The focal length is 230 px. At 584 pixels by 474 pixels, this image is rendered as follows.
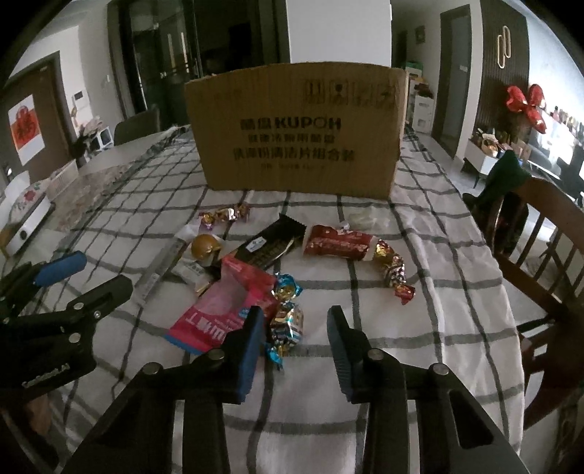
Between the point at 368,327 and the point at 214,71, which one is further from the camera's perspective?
the point at 214,71

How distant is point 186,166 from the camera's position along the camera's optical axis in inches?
14.18

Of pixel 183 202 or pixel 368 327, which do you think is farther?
pixel 183 202

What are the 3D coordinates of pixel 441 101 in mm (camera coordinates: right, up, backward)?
(2055, 2119, -2144)

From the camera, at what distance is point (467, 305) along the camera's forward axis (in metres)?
0.144

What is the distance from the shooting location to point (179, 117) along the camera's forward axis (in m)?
1.471

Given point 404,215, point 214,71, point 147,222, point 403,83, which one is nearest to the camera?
point 403,83

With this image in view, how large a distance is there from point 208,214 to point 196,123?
10.9cm

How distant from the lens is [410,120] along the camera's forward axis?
267.4 cm

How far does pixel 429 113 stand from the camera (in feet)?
7.963

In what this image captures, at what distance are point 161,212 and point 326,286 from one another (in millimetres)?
236

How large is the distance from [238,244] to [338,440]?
0.181 m

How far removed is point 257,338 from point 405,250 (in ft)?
0.494

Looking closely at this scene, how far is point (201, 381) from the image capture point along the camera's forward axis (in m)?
0.062

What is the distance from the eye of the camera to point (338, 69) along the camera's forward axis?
0.476ft

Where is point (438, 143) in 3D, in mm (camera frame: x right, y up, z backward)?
(1994, 1506, -2421)

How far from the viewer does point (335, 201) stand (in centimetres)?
24.6

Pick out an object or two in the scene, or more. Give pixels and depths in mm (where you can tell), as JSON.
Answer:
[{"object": "wooden chair", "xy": [540, 233]}, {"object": "red packet", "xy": [337, 246], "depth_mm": 180}, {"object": "pink packet", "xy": [222, 310], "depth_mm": 130}, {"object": "gold ball", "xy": [204, 246], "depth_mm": 192}, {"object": "brown cardboard box", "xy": [297, 131], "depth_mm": 200}, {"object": "black bar", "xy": [270, 246], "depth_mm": 193}]
